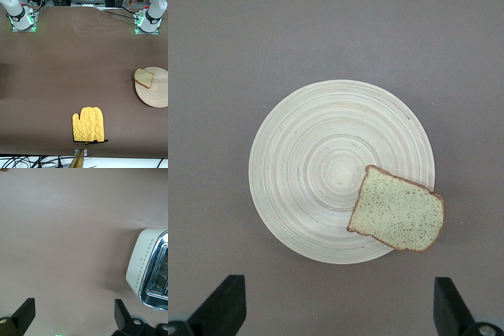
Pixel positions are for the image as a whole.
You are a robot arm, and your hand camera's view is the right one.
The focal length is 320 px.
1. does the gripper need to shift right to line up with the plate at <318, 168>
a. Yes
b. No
b
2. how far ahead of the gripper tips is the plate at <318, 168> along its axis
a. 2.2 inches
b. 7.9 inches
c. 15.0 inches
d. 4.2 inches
c
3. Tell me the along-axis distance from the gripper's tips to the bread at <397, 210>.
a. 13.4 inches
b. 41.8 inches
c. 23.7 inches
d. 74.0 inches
a
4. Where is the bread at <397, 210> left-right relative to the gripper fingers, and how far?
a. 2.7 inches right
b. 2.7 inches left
a
